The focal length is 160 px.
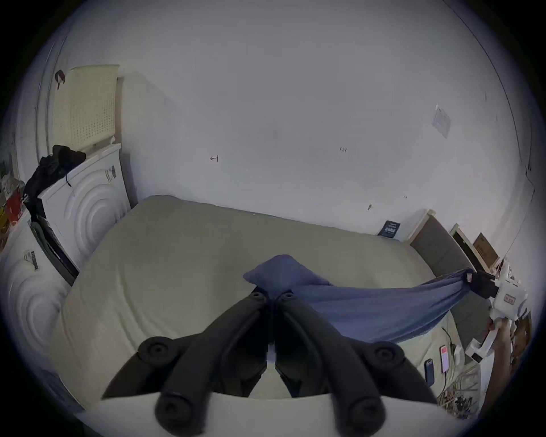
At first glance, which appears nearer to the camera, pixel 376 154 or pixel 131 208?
pixel 376 154

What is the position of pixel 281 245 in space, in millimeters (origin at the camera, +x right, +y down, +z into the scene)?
(41, 125, 754)

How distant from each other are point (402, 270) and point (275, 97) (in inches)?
46.38

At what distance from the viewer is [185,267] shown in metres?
0.527

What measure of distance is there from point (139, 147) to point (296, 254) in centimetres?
110.3

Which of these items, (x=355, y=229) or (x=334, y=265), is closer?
(x=334, y=265)

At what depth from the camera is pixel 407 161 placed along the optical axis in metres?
0.732

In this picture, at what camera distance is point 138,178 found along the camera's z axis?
0.813m

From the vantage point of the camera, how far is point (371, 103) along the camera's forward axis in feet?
1.875

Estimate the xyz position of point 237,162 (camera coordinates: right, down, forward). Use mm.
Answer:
(-187, -294, 787)

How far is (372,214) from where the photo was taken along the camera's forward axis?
963 mm

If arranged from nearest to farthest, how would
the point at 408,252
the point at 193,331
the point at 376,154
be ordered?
the point at 193,331 < the point at 376,154 < the point at 408,252

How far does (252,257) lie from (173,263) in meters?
0.321

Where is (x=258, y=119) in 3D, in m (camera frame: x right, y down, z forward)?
(-0.068, -0.466, 0.662)

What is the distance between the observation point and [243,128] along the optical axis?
686 mm

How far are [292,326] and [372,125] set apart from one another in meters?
0.937

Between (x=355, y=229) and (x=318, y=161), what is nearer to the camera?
(x=318, y=161)

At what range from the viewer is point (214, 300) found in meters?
0.463

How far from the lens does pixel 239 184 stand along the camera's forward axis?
861 millimetres

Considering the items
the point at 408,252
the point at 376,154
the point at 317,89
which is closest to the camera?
the point at 317,89

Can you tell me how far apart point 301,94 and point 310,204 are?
1.950 feet

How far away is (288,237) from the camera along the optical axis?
81.3cm

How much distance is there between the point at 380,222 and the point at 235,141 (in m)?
1.080
